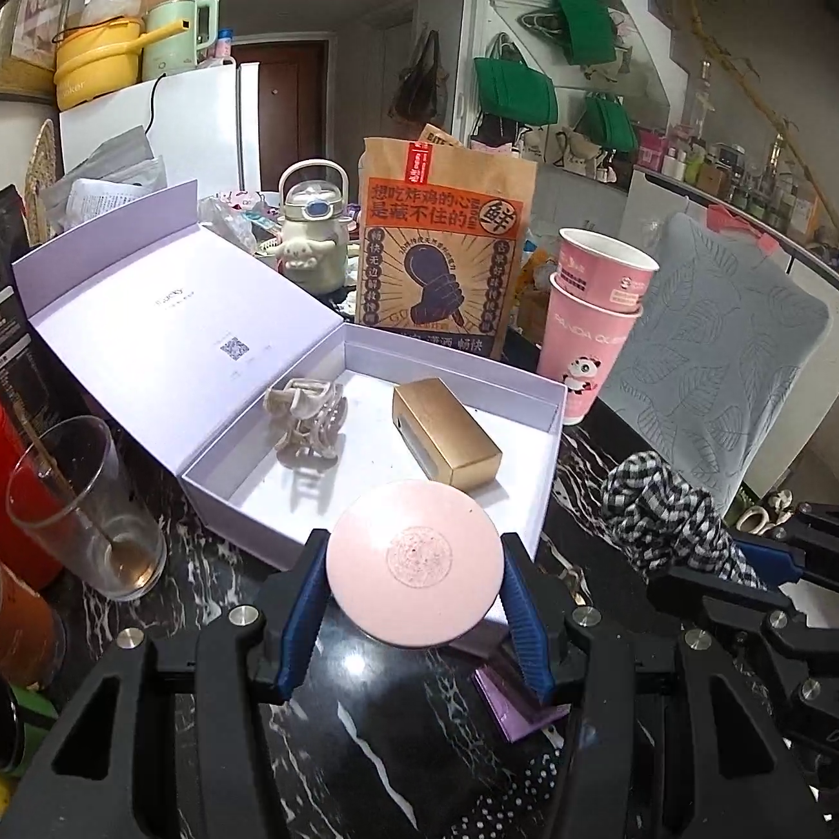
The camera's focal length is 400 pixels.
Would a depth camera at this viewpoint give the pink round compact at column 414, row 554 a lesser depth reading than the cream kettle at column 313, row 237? yes
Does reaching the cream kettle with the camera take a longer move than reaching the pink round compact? yes
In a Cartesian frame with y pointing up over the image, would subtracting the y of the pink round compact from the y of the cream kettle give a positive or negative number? positive
